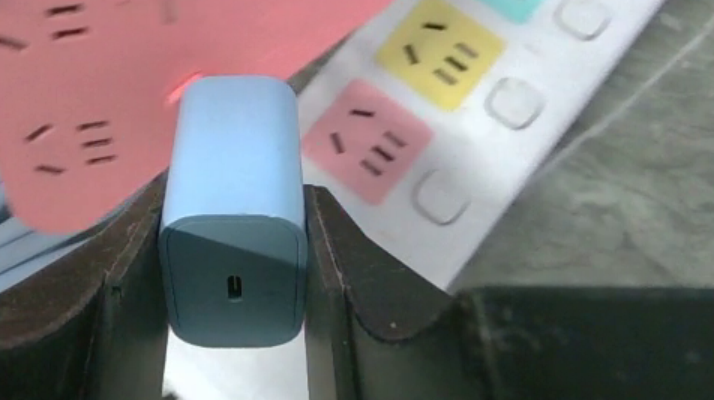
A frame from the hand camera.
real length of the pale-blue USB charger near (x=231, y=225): 6cm
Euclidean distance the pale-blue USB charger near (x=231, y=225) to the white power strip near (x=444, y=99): 13cm
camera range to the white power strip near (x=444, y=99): 22cm
